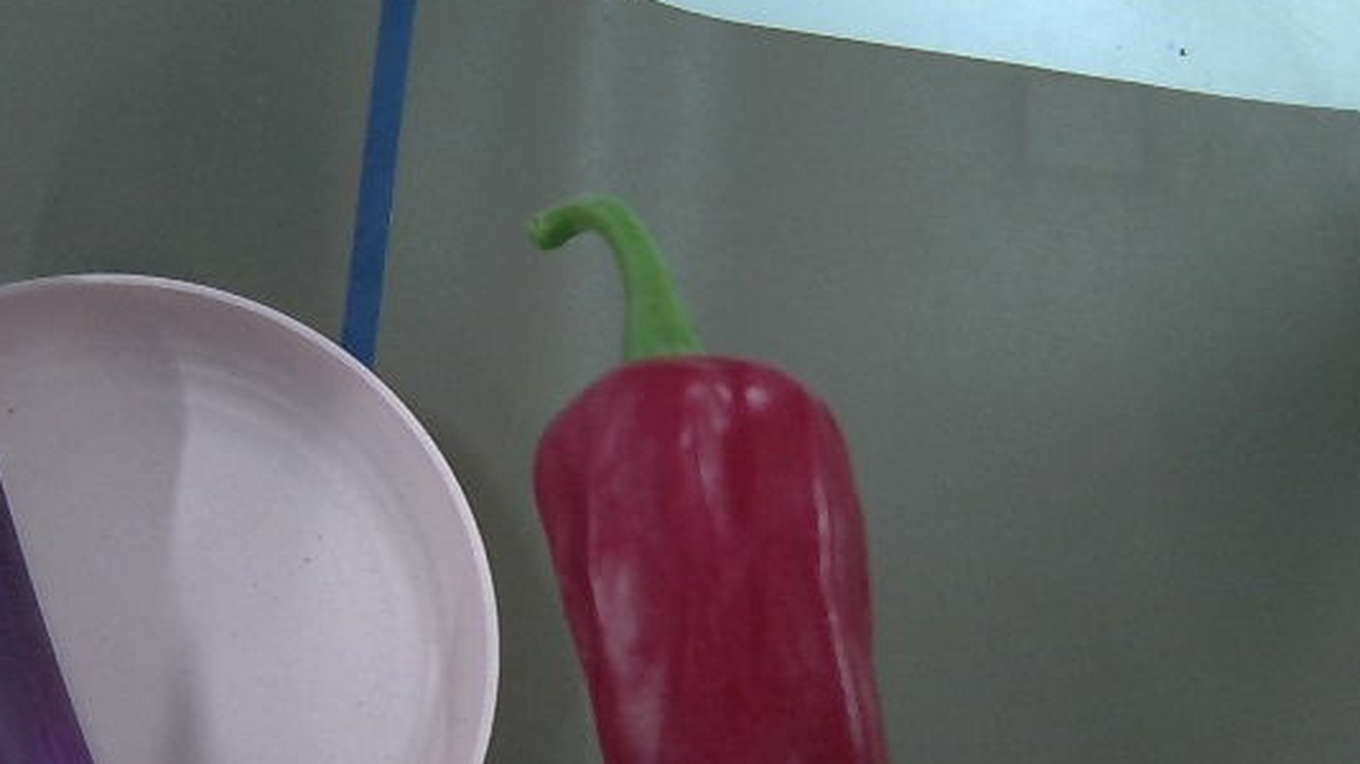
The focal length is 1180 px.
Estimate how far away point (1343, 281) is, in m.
0.391
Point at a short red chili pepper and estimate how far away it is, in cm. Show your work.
Location: (696, 492)
Endpoints: (586, 677), (869, 622)
Span in pixels = √((869 − 586)² + (677 − 622)²) = 288 px
Physical span ≈ 3.0 cm
Depth = focal length × physical span ÷ span in pixels = 1180 × 3.0 ÷ 288 = 12.3 cm
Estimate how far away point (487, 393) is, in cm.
34.9
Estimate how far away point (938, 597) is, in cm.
35.8
